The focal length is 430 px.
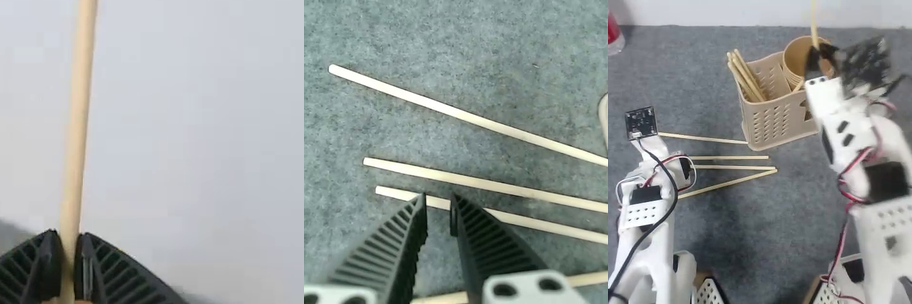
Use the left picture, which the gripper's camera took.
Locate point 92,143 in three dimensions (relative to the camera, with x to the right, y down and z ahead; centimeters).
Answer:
(-6.5, -0.9, 47.1)

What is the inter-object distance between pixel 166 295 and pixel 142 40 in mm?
346

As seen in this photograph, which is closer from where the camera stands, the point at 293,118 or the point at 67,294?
the point at 67,294

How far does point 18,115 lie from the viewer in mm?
480

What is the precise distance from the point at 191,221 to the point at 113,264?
14.76 inches

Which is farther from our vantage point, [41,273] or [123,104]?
[123,104]

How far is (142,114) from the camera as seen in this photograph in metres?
0.45

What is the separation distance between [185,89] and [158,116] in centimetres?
3.9

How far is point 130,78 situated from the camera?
432 mm

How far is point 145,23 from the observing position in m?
0.41

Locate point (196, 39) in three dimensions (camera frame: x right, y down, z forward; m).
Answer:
(0.040, -0.102, 0.404)

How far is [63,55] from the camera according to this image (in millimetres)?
434

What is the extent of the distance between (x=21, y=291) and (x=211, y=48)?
1.117 feet

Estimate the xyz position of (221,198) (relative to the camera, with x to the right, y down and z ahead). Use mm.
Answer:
(71, 48, 462)

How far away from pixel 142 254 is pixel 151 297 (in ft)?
1.39

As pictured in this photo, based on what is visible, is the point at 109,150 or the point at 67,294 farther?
the point at 109,150

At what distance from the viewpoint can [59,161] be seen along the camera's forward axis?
0.50 m

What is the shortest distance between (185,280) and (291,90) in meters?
0.24

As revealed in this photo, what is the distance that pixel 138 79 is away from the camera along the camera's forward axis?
0.43 meters

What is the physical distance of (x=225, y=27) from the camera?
0.40 m

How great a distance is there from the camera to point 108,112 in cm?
45.3
